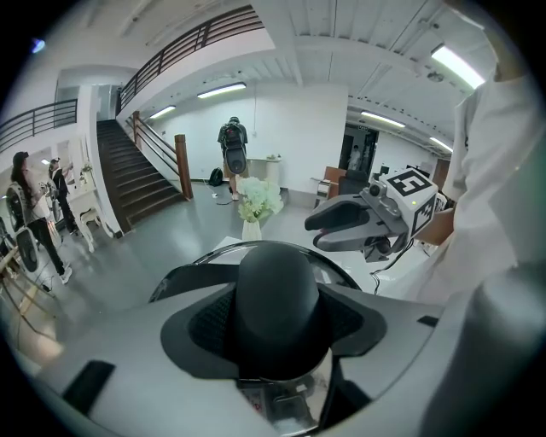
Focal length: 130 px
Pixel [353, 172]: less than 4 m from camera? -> Yes
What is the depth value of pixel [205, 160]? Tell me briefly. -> About 3.2 m.
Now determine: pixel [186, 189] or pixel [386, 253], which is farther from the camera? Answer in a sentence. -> Pixel [186, 189] is further away.
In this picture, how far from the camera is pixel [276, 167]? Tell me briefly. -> 2.5 m, roughly.
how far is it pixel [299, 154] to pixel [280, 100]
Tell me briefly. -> About 1.3 m.
